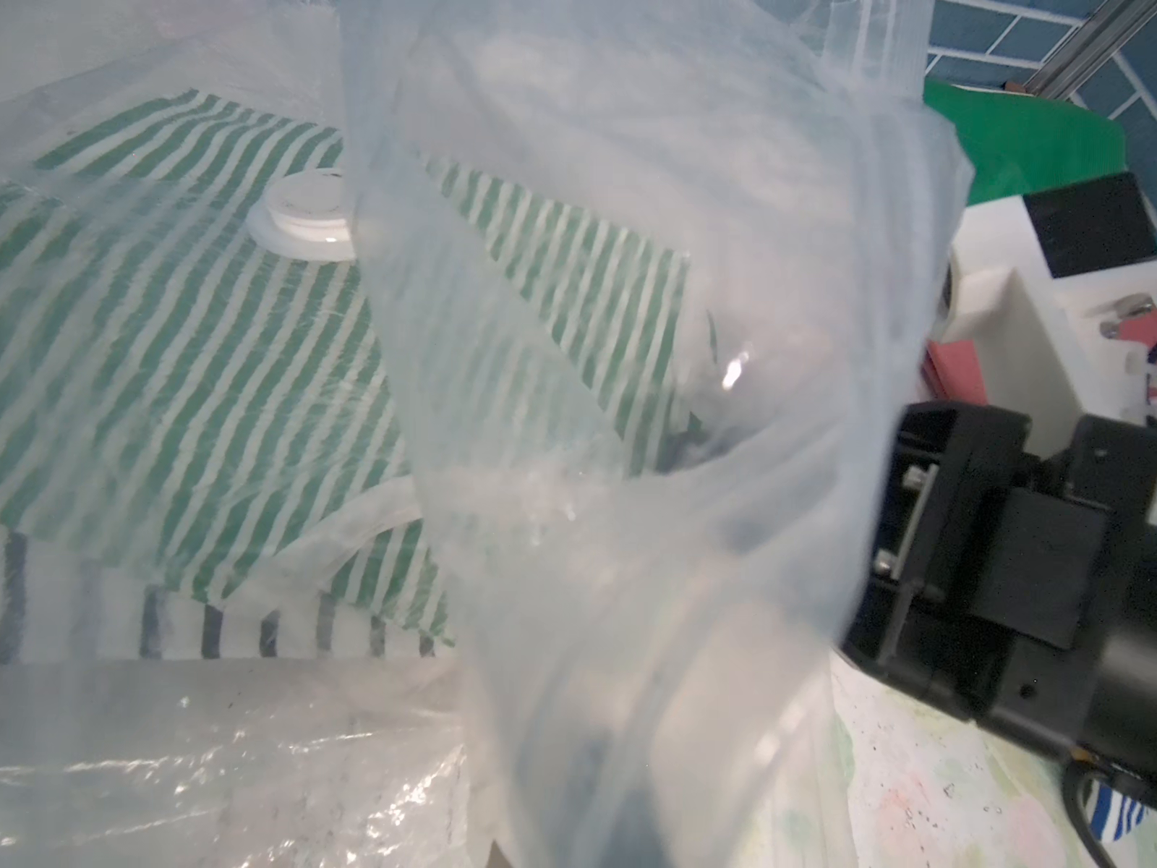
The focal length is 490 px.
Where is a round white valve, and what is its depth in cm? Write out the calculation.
Pixel: (307, 214)
Edges: (246, 215), (348, 215)
Apparent size = 348 − 246 = 102 px
Actual size ≈ 4.6 cm
Depth = focal length × actual size ÷ apparent size = 490 × 4.6 ÷ 102 = 22.1 cm
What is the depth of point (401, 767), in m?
0.19
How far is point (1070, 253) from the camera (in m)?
0.13
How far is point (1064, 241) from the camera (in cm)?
12.8
